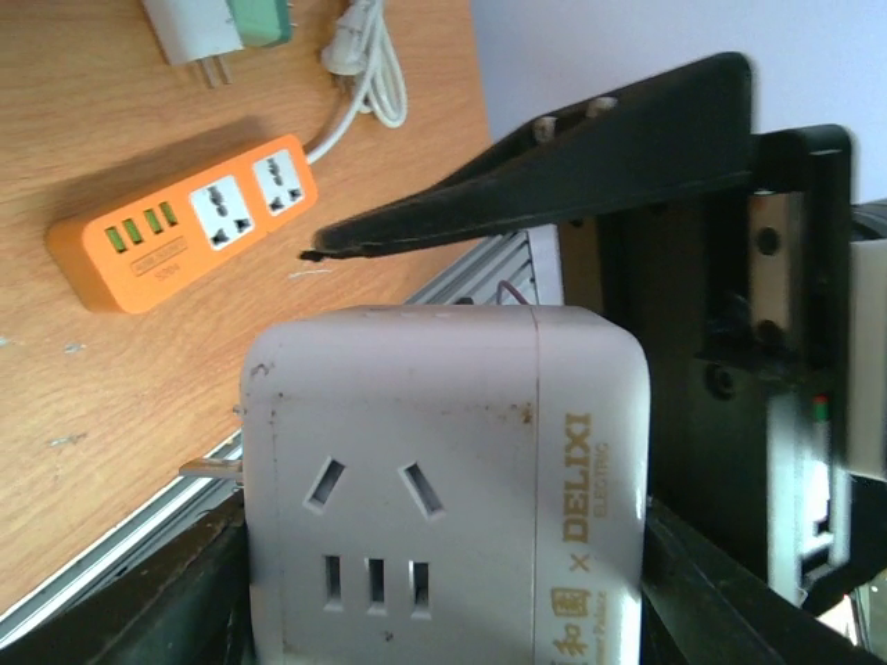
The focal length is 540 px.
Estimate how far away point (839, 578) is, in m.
0.127
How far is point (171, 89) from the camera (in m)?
0.306
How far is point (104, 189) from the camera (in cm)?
27.6
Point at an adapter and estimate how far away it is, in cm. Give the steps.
Location: (445, 457)
Endpoints: (244, 485), (645, 485)
Span in pixels = 645 − 244 = 401 px
True span ≈ 5.5 cm
Distance from the camera = focal length × true span / span in pixels = 540 × 5.5 / 401 = 7.4 cm
